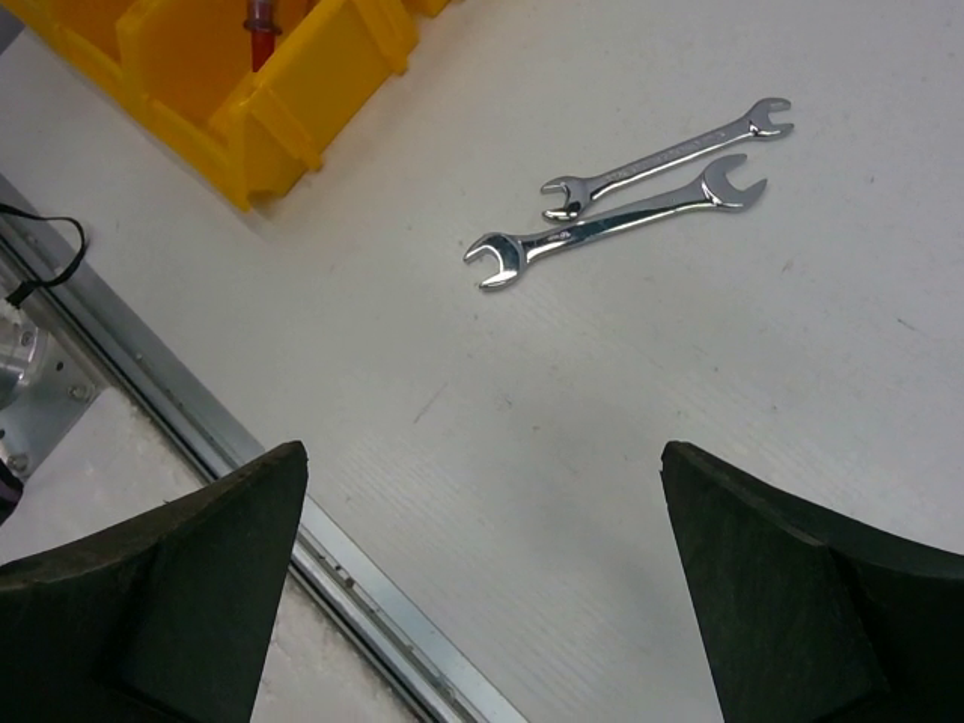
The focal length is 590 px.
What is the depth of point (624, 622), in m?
0.289
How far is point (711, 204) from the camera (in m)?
0.328
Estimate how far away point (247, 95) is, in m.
0.328
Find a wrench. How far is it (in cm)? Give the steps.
Pixel: (755, 127)
Endpoints: (566, 198), (770, 120)
Span in pixels = √((770 − 566)² + (198 − 120)²) = 218 px
Real span ≈ 12.2 cm
Depth = focal length × real span ÷ span in pixels = 590 × 12.2 ÷ 218 = 33.0 cm
